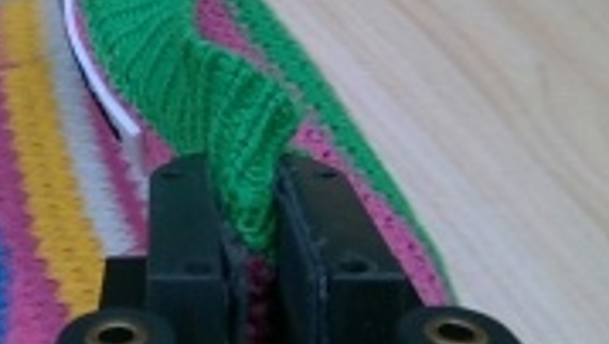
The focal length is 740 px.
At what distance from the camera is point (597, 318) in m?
0.19

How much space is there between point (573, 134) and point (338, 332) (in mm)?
162

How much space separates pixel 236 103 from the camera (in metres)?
0.11

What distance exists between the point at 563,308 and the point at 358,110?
0.240 ft

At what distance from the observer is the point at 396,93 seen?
222mm

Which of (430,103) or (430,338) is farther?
(430,103)

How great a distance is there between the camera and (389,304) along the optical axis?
0.255 ft

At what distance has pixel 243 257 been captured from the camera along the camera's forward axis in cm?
9.3

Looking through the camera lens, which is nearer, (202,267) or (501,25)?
(202,267)

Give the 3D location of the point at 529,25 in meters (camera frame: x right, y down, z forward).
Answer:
(0.068, -0.046, 0.243)

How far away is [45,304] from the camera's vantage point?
0.17m

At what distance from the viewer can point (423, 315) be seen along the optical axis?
0.248 feet

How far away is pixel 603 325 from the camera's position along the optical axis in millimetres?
189

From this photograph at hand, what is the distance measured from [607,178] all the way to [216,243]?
159 millimetres

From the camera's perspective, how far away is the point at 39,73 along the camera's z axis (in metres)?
0.20

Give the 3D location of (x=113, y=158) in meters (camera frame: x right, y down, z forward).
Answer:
(-0.051, -0.004, 0.191)

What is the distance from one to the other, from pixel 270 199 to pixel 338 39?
14.0cm

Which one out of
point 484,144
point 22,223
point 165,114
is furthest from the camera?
point 484,144

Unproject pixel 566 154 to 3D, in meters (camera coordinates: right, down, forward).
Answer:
(0.070, -0.005, 0.216)

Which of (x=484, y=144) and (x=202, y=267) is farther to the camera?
(x=484, y=144)

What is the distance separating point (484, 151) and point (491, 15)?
0.177 ft

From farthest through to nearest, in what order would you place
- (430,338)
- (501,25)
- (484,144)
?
1. (501,25)
2. (484,144)
3. (430,338)

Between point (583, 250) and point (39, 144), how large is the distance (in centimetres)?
14.3
